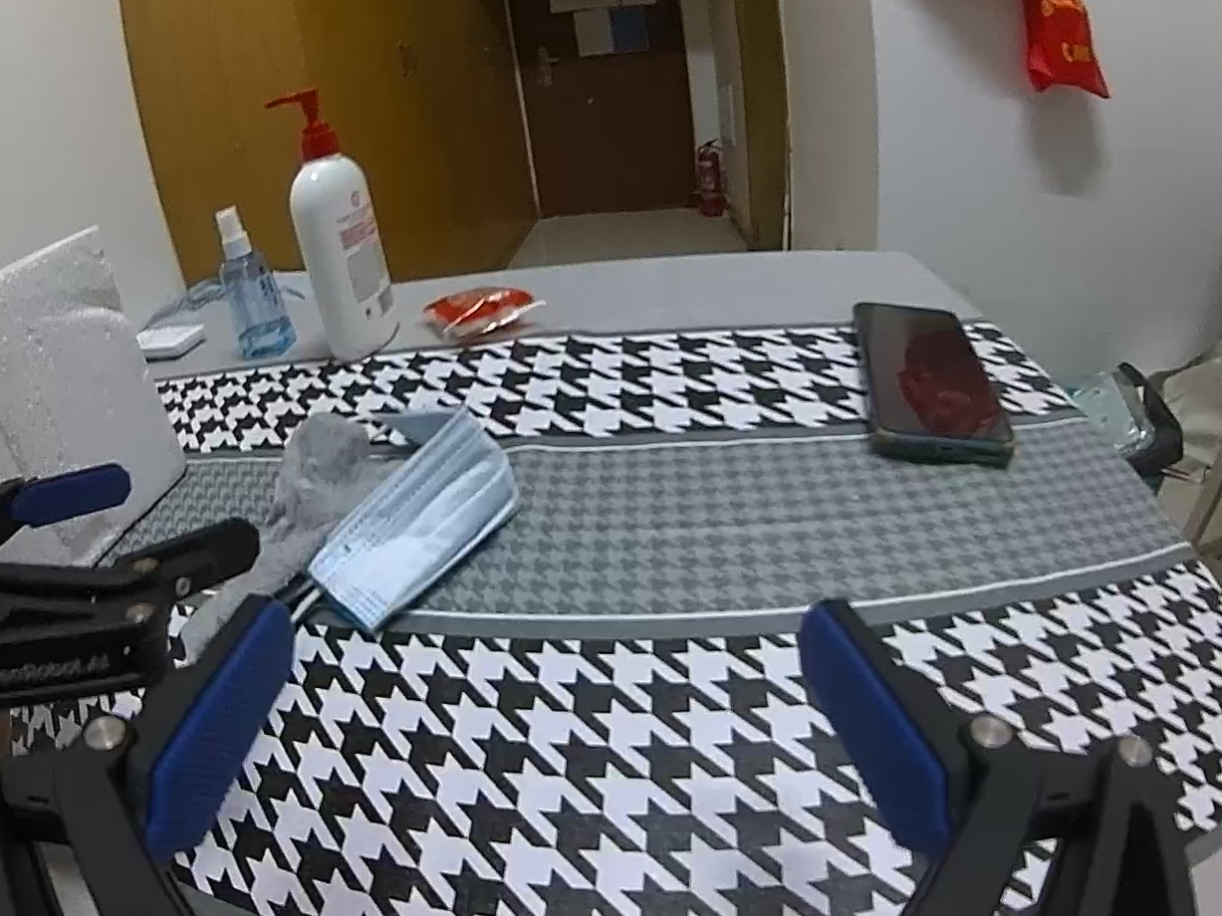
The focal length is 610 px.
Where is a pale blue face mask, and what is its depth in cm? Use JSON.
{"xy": [452, 496], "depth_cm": 24.1}
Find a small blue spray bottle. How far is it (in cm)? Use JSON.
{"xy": [264, 330], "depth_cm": 46.3}
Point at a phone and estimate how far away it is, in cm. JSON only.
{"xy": [933, 401], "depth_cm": 26.2}
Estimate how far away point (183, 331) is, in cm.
53.4
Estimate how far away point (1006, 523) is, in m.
0.20
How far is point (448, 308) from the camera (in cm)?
43.7
